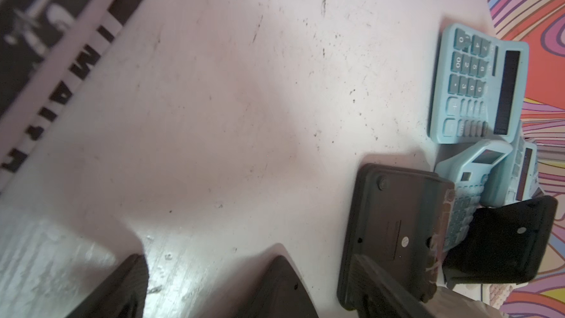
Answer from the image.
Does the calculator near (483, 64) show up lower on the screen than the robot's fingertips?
No.
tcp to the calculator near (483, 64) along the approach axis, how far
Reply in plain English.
Looks like 0.195 m.
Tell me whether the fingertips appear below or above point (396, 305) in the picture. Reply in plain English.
In the picture, the fingertips are above point (396, 305).
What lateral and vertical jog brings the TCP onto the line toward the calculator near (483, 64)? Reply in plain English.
Slide 0.256 m to the right and 0.057 m up.
